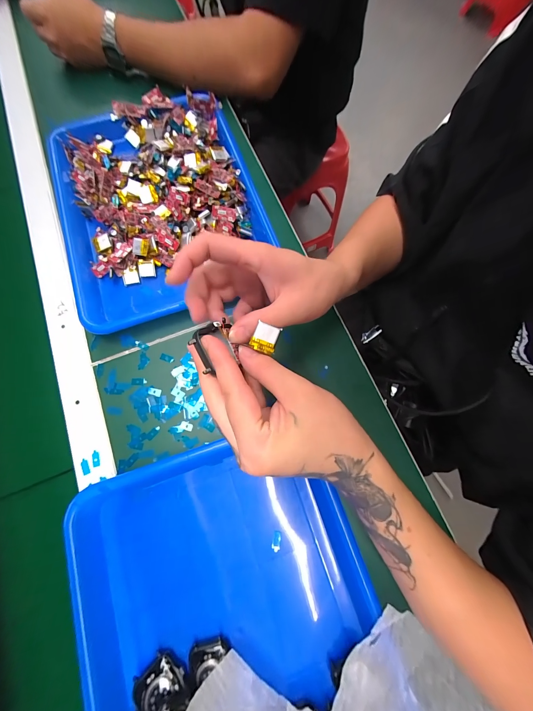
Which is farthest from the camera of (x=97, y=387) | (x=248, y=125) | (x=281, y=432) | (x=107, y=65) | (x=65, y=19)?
(x=248, y=125)

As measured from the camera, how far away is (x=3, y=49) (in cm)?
43.4

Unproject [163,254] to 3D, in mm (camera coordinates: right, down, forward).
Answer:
(-129, -127, 320)

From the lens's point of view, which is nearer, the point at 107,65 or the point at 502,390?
the point at 502,390

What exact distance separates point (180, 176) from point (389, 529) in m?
0.42

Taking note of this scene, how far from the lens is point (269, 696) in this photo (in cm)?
21.2

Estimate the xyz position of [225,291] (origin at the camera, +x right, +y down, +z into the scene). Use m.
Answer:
(-0.039, -0.060, 0.240)

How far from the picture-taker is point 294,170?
650mm

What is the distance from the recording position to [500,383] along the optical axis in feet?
0.84

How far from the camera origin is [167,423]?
0.29 meters

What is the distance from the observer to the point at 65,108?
1.341 feet

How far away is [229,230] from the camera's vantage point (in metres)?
0.33

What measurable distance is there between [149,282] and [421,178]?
1.080 feet

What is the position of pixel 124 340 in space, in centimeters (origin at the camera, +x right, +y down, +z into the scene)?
(-17.5, -1.9, 31.6)

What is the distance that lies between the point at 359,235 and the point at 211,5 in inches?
22.89

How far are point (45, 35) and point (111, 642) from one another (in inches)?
30.98

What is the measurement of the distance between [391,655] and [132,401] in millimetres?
328

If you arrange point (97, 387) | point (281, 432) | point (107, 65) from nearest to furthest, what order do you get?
point (281, 432)
point (97, 387)
point (107, 65)

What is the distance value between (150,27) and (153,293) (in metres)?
0.38

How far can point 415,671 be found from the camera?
0.22 m

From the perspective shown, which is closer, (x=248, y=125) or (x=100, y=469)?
(x=100, y=469)

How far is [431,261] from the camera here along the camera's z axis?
297 mm

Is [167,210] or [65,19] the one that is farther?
[65,19]
